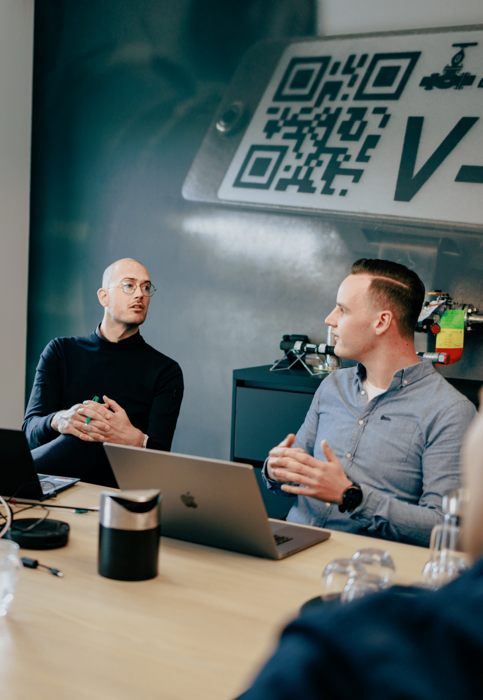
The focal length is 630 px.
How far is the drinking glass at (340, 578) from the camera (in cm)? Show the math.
Edge pixels: (322, 597), (361, 564)
Actual size: about 7.2 cm
Size in the image = sqrt((361 - 322)^2 + (597 - 564)^2) = 51 px
Distance from the camera = focal length * actual size / size in the image = 630 * 7.2 / 51 = 88.9 cm
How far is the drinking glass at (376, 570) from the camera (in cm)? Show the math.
Edge pixels: (359, 550), (359, 597)
Actual size: about 6.6 cm
Size in the image = 597 - 550 = 47 px
Distance from the camera = focal length * actual size / size in the image = 630 * 6.6 / 47 = 88.5 cm
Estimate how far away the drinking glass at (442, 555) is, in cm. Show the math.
Edge pixels: (453, 515), (438, 587)
Actual size: about 12.2 cm
Size in the image = sqrt((453 - 438)^2 + (587 - 515)^2) = 74 px
Distance from the camera = focal length * actual size / size in the image = 630 * 12.2 / 74 = 103.9 cm
